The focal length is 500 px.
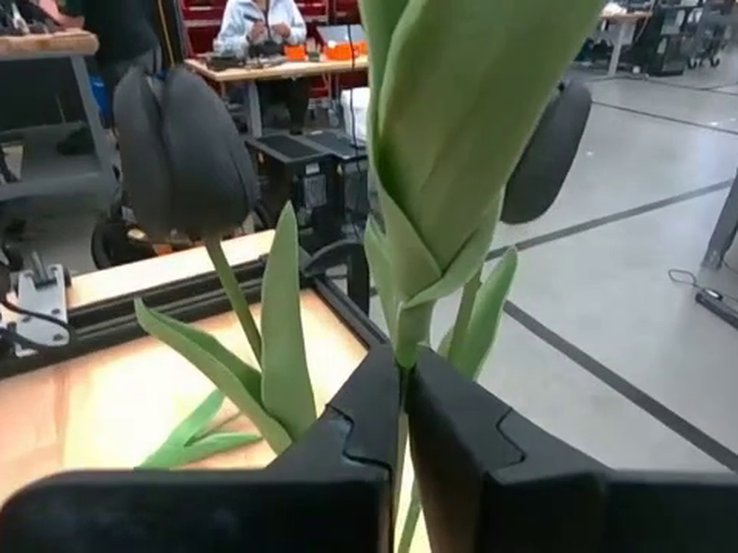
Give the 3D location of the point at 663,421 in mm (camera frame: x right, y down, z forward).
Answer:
(917, 453, 1557)

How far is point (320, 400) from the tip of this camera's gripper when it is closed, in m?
0.386

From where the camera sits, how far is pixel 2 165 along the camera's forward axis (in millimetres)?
2365

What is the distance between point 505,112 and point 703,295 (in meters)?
2.499

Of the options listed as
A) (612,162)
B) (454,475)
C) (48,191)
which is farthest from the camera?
(612,162)

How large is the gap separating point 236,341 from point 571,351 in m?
1.583

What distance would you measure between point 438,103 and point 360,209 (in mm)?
2289

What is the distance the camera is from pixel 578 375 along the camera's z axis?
173.0 cm

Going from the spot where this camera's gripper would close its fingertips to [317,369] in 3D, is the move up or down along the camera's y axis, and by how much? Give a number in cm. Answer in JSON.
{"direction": "down", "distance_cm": 7.7}

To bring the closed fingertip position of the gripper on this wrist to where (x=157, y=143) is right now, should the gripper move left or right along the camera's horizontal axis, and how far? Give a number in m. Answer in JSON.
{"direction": "left", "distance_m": 0.059}

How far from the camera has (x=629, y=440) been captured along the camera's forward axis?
1.490 m

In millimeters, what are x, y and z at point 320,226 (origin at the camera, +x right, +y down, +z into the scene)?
(-224, -229, 2292)

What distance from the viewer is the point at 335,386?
493 mm

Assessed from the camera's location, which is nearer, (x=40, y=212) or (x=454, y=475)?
(x=454, y=475)

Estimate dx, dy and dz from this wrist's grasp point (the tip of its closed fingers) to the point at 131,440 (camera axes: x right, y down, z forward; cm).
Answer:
(-21.9, 12.6, 32.4)

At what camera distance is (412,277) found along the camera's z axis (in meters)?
0.094

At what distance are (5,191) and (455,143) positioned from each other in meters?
2.784

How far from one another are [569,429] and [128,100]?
1.631 meters

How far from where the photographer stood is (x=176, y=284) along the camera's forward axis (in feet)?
2.025

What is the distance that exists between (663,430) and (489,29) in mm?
1774

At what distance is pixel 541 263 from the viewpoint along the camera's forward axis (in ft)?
7.803

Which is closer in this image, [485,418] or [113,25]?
[485,418]

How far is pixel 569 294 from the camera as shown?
85.16 inches

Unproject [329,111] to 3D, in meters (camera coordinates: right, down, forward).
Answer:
(-0.274, -1.145, 3.446)

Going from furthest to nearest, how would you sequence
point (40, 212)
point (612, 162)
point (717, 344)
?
point (612, 162) > point (40, 212) > point (717, 344)

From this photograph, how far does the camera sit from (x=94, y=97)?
93.26 inches

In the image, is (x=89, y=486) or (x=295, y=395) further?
(x=295, y=395)
